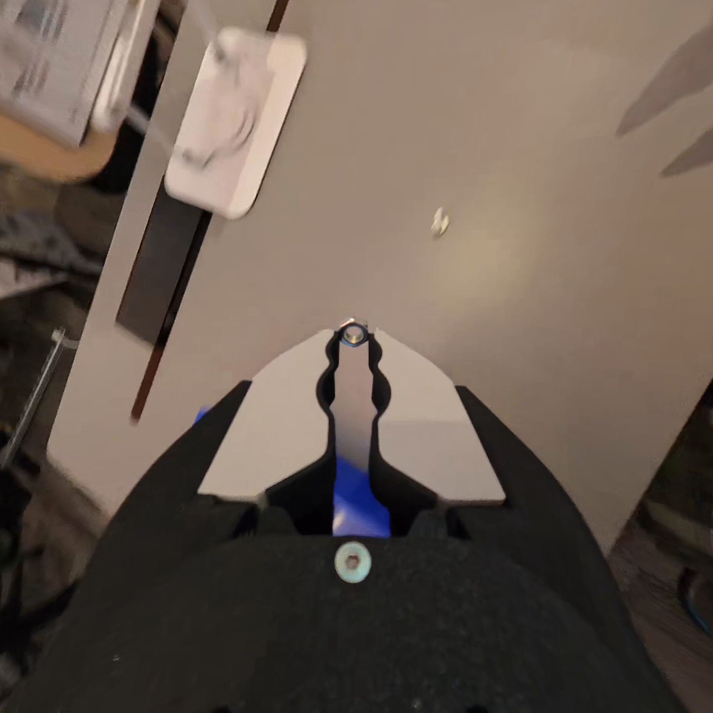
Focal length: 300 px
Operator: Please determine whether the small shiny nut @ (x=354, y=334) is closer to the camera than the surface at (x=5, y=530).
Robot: yes
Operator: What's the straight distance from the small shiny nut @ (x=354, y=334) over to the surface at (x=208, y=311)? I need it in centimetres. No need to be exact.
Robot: about 36cm
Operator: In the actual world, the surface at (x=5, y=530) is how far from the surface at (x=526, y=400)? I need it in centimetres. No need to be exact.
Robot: about 275cm
